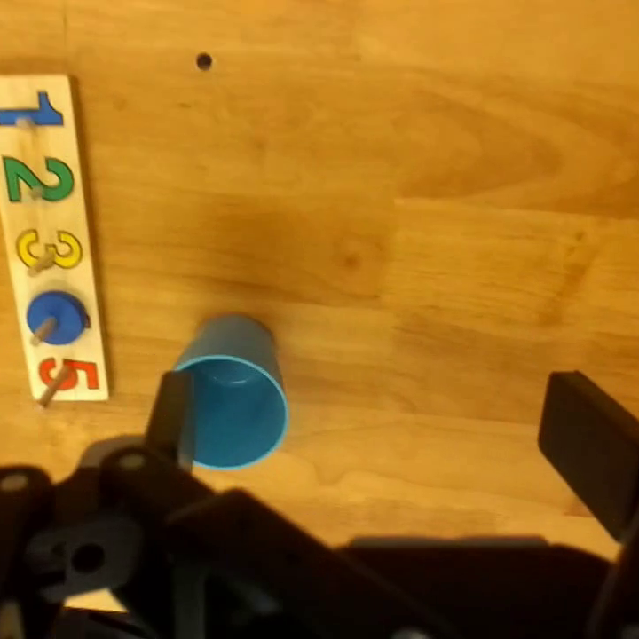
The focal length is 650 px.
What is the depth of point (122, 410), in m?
0.470
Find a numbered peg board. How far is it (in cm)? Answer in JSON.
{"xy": [24, 100], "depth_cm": 37.8}
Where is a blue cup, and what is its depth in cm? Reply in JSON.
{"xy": [224, 340], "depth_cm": 38.7}
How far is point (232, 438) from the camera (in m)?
0.408
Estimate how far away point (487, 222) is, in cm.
39.7
